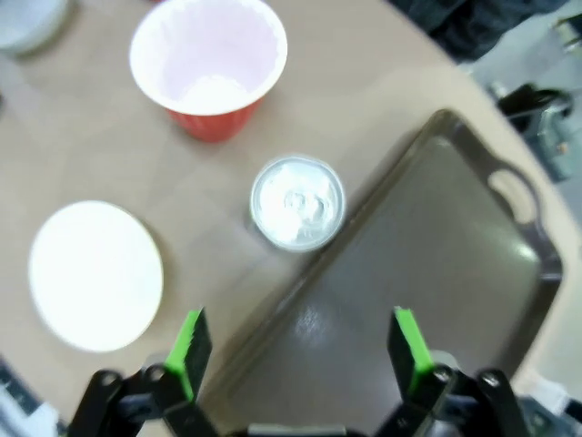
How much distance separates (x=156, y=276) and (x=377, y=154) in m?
0.231

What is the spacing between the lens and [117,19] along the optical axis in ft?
0.886

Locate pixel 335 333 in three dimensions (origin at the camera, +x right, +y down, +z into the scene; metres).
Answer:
(0.036, 0.098, 0.288)

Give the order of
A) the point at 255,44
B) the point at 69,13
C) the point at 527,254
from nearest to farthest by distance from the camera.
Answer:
1. the point at 255,44
2. the point at 69,13
3. the point at 527,254

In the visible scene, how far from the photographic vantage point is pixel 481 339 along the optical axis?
319 millimetres

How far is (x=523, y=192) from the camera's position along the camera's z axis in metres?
0.340

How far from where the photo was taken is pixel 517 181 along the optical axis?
33.8 centimetres

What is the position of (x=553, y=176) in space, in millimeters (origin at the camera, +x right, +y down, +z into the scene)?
(1099, -212, 1090)

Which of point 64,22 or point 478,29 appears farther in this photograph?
point 478,29

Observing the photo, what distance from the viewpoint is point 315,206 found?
0.577 feet

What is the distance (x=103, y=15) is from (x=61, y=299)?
0.300 metres

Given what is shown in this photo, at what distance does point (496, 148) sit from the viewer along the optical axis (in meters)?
0.338

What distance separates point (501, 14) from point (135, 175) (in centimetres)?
46.3

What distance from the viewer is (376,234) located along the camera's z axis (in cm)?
30.0

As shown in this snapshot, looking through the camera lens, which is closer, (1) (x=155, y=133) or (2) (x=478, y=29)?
(1) (x=155, y=133)

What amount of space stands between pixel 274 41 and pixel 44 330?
1.052 ft

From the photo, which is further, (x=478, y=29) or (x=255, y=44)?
(x=478, y=29)

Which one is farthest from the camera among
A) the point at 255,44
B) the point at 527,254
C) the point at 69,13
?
the point at 527,254

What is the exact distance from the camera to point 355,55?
1.025 ft

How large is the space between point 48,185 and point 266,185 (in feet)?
0.768

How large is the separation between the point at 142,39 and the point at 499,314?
43.2cm

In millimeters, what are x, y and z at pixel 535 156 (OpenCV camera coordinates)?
(989, -287, 1088)

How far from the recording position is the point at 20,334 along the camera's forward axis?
234 millimetres
